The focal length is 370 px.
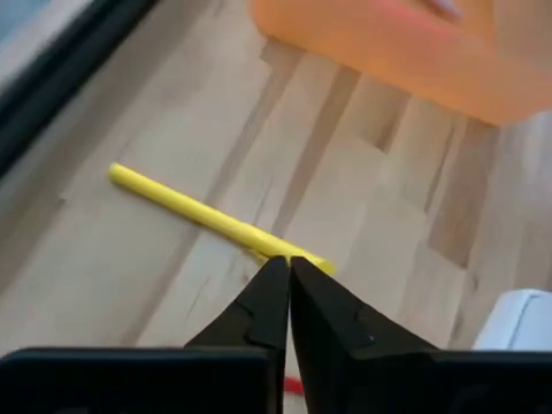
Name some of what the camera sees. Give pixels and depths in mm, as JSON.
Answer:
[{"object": "yellow pen", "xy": [188, 209], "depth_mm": 202}]

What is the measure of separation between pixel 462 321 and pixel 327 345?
8.99 inches

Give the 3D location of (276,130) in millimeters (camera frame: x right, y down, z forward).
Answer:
(0, -49, 241)

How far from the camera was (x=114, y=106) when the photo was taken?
8.05 inches

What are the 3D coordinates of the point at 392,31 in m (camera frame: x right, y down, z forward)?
(0.076, -0.115, 0.247)

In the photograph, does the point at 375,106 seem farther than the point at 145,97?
Yes

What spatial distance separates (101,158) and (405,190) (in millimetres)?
200

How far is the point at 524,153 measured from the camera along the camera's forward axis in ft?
1.09

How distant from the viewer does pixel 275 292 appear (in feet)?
0.26

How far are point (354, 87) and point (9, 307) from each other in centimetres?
25.0

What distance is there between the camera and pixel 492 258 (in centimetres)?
28.4

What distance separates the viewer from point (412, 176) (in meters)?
0.28

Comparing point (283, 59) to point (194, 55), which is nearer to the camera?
point (194, 55)

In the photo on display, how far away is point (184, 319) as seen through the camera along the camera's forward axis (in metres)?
0.19

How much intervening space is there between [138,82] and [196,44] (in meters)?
0.05

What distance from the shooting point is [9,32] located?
194mm

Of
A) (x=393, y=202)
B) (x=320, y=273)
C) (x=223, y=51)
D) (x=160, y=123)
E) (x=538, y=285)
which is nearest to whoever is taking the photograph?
(x=320, y=273)

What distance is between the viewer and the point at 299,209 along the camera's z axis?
23.2 cm
